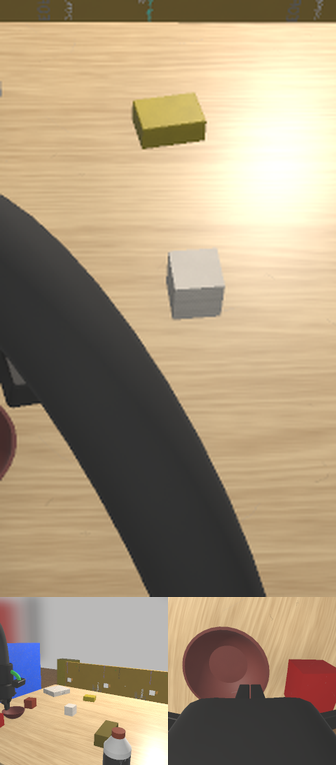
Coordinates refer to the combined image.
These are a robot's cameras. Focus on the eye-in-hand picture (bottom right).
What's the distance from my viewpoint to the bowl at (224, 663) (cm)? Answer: 14.5 cm
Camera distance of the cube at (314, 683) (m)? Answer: 0.108 m
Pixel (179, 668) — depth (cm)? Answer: 15.3 cm
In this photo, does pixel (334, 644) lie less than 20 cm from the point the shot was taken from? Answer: yes
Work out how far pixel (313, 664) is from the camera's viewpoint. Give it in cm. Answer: 13.0 cm
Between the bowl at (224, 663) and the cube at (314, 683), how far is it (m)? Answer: 0.098 m
